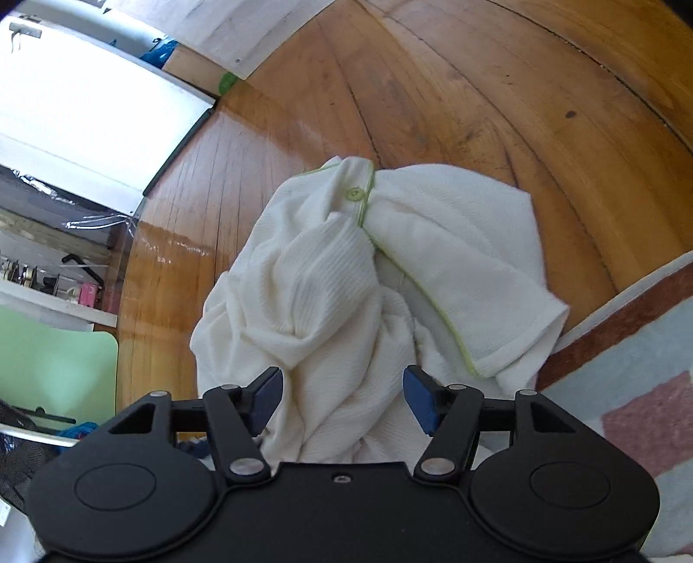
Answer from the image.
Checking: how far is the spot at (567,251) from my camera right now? Around 16.6cm.
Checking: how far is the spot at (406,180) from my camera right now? Around 24.3cm.
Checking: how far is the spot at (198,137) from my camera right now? Around 95.3cm.
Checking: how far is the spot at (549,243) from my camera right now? Around 17.5cm.
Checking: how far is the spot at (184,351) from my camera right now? Around 49.9cm.
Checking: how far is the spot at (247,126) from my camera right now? Around 61.6cm.
